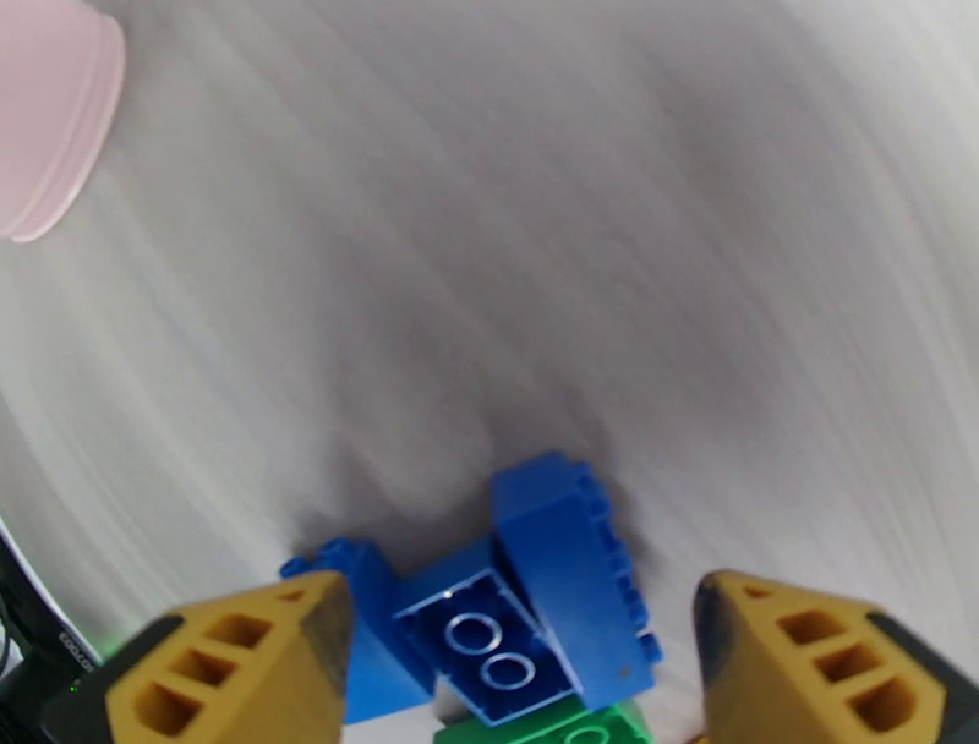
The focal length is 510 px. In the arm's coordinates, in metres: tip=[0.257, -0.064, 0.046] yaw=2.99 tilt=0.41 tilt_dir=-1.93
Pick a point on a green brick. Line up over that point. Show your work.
Green brick: at (562, 722)
Going straight down, the gripper lands at: (520, 579)
Offset right in the image ≈ 0.013 m
Offset up in the image ≈ -0.057 m
Image right, in the arm's axes = (cos(yaw), sin(yaw)) = (cos(2.99), sin(2.99)) = (-0.989, 0.151)
Image up, in the arm's axes = (-sin(yaw), cos(yaw)) = (-0.151, -0.989)
Move = offset right * image right + offset up * image up = 0.013 * (-0.989, 0.151) + (-0.057) * (-0.151, -0.989) = (-0.004, 0.058) m
Target = tip + move = (0.257, -0.064) + (-0.004, 0.058) = (0.253, -0.006) m
Distance to move = sqrt((-0.004)^2 + 0.058^2) = 0.058 m
Lined up already (within 0.02 m)? 0.058 >= 0.02, so no
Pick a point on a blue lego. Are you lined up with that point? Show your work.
Blue lego: at (552, 509)
Going straight down, the gripper lands at: (520, 579)
Offset right in the image ≈ 0.007 m
Offset up in the image ≈ 0.016 m
Image right, in the arm's axes = (cos(yaw), sin(yaw)) = (cos(2.99), sin(2.99)) = (-0.989, 0.151)
Image up, in the arm's axes = (-sin(yaw), cos(yaw)) = (-0.151, -0.989)
Move = offset right * image right + offset up * image up = 0.007 * (-0.989, 0.151) + 0.016 * (-0.151, -0.989) = (-0.009, -0.015) m
Target = tip + move = (0.257, -0.064) + (-0.009, -0.015) = (0.248, -0.079) m
Distance to move = sqrt((-0.009)^2 + (-0.015)^2) = 0.017 m
Lined up (within 0.02 m)? 0.017 < 0.02, so yes
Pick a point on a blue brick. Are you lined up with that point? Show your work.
Blue brick: at (464, 613)
Going straight down, the gripper lands at: (520, 579)
Offset right in the image ≈ -0.013 m
Offset up in the image ≈ -0.016 m
Image right, in the arm's axes = (cos(yaw), sin(yaw)) = (cos(2.99), sin(2.99)) = (-0.989, 0.151)
Image up, in the arm's axes = (-sin(yaw), cos(yaw)) = (-0.151, -0.989)
Move = offset right * image right + offset up * image up = -0.013 * (-0.989, 0.151) + (-0.016) * (-0.151, -0.989) = (0.015, 0.014) m
Target = tip + move = (0.257, -0.064) + (0.015, 0.014) = (0.272, -0.050) m
Distance to move = sqrt(0.015^2 + 0.014^2) = 0.021 m
Lined up (within 0.02 m)? 0.021 >= 0.02, so no
